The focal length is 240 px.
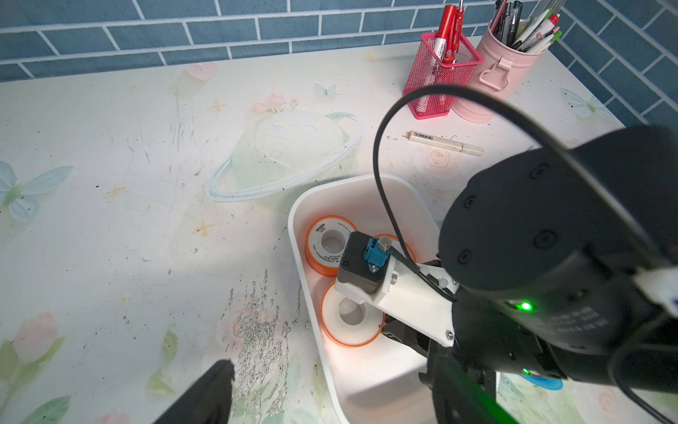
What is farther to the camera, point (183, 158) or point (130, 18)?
point (130, 18)

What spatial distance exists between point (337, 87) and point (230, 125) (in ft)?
0.700

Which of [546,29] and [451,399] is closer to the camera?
[451,399]

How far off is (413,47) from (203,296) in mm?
624

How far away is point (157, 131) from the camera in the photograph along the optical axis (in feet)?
1.249

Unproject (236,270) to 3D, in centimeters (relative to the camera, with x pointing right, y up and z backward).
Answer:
(-12.1, -5.3, -30.2)

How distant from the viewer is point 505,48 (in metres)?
0.342

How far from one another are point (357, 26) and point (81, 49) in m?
0.514

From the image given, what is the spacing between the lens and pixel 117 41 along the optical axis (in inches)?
16.63

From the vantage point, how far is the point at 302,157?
0.381 meters

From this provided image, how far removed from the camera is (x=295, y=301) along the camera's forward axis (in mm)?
293

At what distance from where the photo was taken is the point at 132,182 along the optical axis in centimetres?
34.1

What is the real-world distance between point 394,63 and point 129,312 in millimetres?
605

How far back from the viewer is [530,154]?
89 millimetres

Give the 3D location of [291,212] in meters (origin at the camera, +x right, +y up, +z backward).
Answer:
(-0.045, 0.013, -0.267)

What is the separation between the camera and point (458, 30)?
368 millimetres

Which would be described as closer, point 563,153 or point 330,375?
point 563,153
